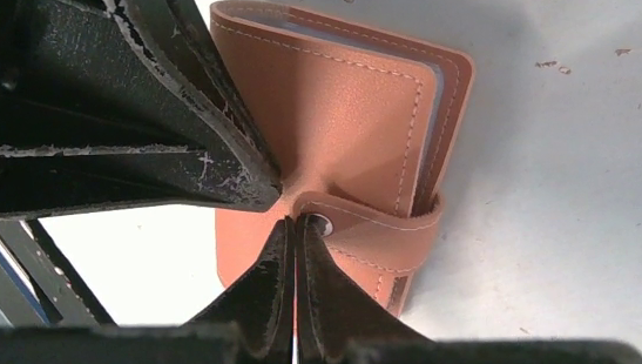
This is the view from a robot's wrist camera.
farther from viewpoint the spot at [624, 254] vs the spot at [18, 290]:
The spot at [18, 290].
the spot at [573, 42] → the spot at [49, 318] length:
36.3 centimetres.
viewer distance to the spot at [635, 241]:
13.8 centimetres.
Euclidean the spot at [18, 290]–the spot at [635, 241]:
36.9 centimetres.
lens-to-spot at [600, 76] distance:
12.4 centimetres.
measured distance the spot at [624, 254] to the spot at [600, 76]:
5.0 centimetres.
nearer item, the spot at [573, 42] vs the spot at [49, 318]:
The spot at [573, 42].
